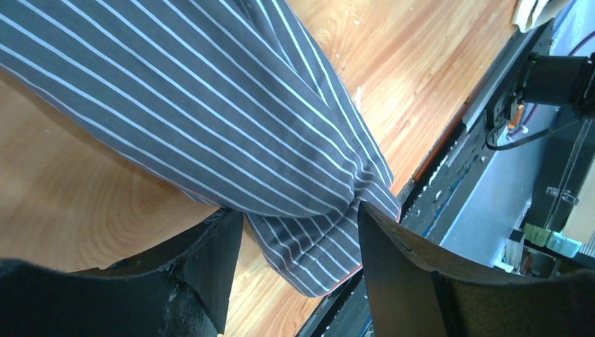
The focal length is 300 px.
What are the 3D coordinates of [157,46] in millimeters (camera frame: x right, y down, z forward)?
(-48, -41, 100)

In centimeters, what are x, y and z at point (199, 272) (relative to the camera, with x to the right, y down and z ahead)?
(-2.9, 2.9, 8.6)

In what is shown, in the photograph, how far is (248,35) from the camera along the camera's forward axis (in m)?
0.113

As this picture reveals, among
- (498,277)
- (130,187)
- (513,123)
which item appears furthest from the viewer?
(513,123)

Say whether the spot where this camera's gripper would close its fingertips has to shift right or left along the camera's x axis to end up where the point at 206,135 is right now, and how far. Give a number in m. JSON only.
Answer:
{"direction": "left", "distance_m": 0.035}

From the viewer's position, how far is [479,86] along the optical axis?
341 millimetres

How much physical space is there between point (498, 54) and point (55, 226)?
1.413 feet

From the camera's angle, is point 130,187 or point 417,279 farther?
point 130,187

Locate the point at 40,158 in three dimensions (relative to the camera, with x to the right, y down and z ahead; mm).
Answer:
(-90, -5, 103)

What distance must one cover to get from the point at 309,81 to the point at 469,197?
0.376 metres

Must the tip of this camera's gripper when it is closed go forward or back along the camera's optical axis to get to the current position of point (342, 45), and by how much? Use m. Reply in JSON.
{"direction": "forward", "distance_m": 0.032}

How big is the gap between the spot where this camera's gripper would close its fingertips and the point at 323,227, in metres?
0.019

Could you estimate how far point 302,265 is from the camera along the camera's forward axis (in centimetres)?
15.7

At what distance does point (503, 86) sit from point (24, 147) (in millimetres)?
456

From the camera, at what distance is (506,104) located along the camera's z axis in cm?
39.7

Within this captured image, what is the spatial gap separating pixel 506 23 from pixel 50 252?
1.466 ft

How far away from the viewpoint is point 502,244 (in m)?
0.693

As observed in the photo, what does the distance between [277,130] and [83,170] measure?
0.075 metres

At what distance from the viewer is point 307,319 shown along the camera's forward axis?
253 millimetres

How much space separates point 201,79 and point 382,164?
0.119 m

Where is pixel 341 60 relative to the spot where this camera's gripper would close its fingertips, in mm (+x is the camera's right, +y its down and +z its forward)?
(25, -85, 36)

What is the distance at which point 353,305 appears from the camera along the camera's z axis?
0.956 ft

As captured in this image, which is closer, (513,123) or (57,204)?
(57,204)

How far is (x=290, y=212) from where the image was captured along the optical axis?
0.143 metres

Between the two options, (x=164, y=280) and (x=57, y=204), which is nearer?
(x=164, y=280)

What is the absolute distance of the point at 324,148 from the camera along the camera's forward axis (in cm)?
13.9

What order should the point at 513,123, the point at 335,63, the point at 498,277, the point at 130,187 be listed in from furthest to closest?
the point at 513,123 > the point at 335,63 > the point at 130,187 > the point at 498,277
